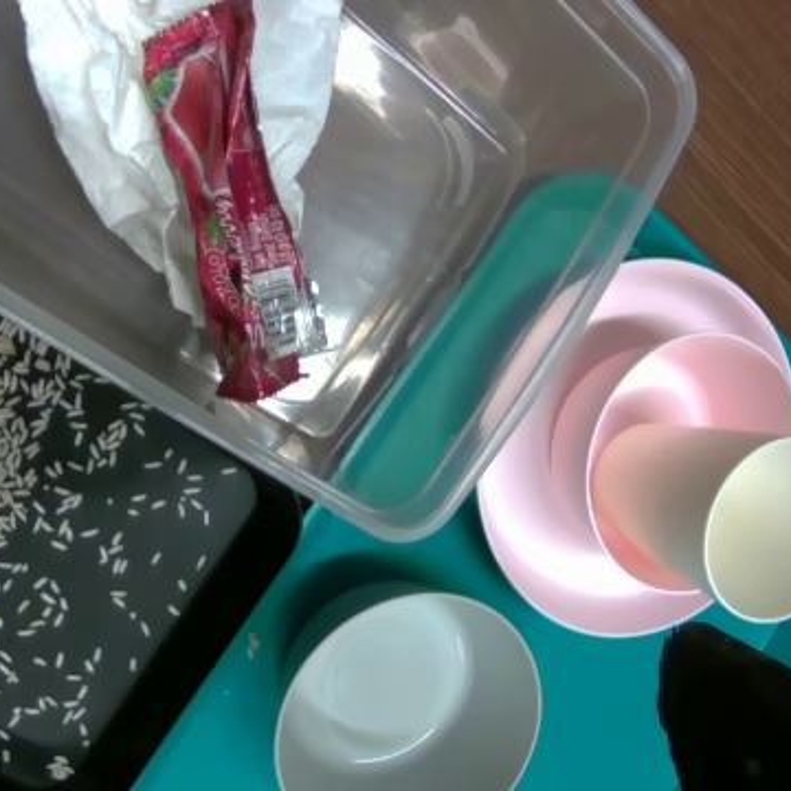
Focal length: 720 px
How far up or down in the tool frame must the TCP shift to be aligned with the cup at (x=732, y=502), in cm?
down by 8.5
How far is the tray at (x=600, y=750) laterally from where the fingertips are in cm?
right by 15.2
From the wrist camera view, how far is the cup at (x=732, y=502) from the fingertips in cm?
24.0
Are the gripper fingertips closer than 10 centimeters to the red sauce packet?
No
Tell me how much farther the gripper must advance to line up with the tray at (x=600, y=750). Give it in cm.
19.3
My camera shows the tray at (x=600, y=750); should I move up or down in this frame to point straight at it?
down
